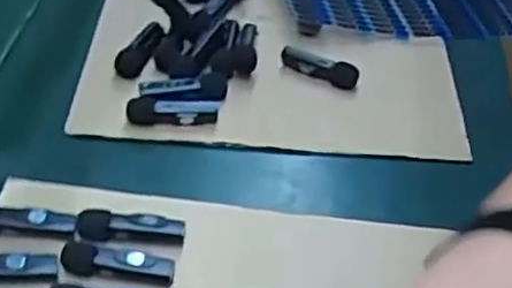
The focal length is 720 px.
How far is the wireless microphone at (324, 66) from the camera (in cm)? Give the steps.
Opposite edges: (280, 54), (358, 80)
Real span across the line of sight ≈ 6.6 cm
Span in the image = sqrt((358 - 280)^2 + (80 - 54)^2) = 82 px
Depth = focal length * real span / span in the image = 720 * 6.6 / 82 = 58.0 cm
